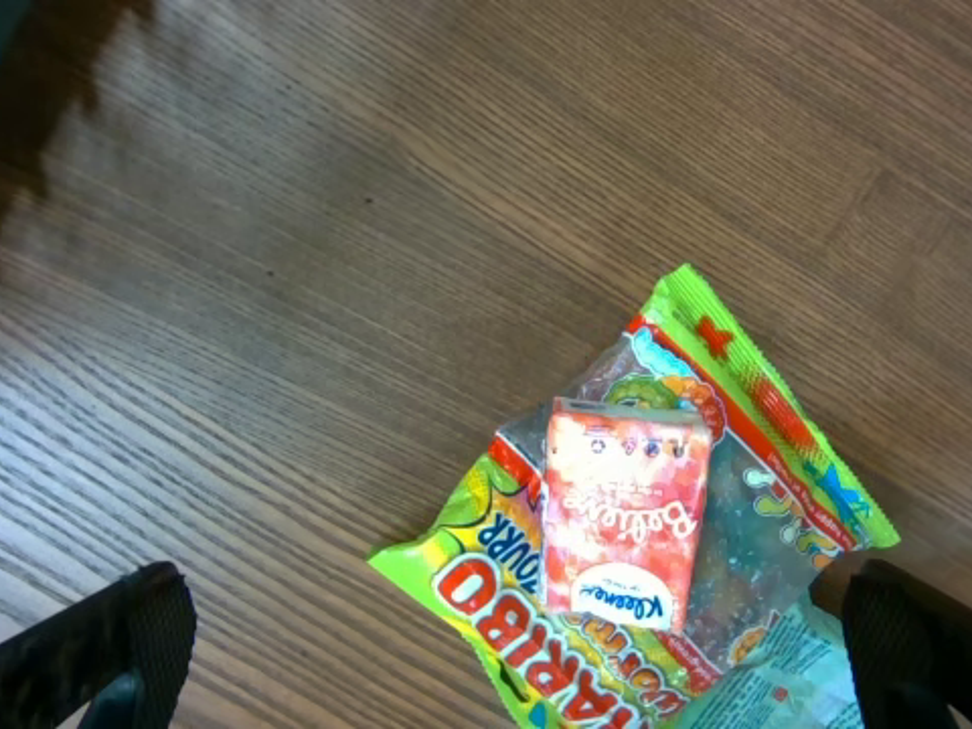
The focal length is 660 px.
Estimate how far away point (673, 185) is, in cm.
25.2
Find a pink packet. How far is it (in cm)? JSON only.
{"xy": [626, 452], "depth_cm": 20.7}
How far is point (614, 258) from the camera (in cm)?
25.4
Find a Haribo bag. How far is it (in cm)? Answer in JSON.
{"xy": [590, 671], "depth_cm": 24.9}
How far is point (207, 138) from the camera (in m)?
0.237
